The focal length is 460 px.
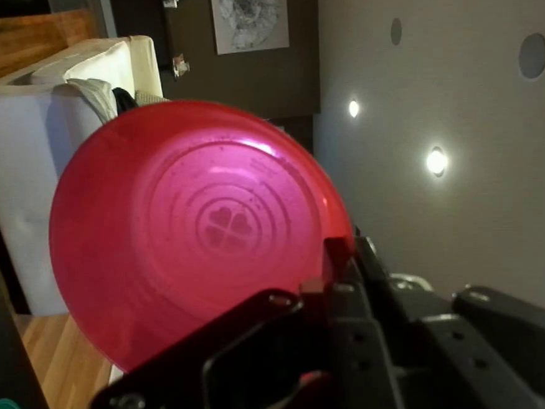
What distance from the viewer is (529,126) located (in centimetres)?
269.2

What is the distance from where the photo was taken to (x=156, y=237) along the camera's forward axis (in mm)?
190

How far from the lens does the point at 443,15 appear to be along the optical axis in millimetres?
3427

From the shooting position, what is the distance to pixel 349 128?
5.518 m

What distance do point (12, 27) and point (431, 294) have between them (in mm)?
3374

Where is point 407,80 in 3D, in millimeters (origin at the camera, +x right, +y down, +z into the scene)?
(1181, -1086, 4041)

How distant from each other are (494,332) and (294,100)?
647.4cm

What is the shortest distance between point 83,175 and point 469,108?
344.0 centimetres

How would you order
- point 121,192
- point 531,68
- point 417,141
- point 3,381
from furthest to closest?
point 417,141, point 531,68, point 3,381, point 121,192

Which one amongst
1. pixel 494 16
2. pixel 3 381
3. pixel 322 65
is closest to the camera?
pixel 3 381

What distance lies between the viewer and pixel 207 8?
594.0cm

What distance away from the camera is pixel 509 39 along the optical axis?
278.8 centimetres

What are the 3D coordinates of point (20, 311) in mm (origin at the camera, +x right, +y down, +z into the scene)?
(-1171, 498, 2102)

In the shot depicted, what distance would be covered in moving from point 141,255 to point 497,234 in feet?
10.686

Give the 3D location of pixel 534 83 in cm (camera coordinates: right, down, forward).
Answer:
(148.1, -68.4, 262.0)

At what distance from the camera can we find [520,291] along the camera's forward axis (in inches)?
113.75

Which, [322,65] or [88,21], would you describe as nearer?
[88,21]

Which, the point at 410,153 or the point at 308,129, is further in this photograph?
the point at 308,129

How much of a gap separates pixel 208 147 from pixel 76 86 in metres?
1.809

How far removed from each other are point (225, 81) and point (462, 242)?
3.979m

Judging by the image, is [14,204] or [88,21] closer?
[14,204]

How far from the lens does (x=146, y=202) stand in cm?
18.5

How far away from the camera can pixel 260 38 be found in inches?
240.89
